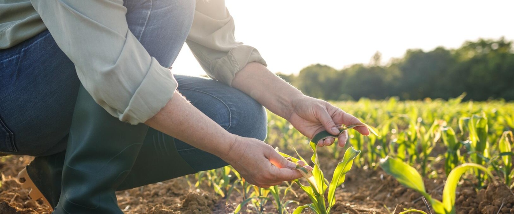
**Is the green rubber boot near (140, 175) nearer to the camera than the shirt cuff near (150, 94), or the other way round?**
shirt cuff

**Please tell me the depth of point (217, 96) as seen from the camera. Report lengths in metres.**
1.28

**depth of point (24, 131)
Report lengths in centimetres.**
109

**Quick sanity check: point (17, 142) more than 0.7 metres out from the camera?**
Yes.

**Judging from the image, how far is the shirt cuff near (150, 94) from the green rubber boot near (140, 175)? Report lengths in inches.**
17

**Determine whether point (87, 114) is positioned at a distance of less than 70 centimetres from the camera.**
No.

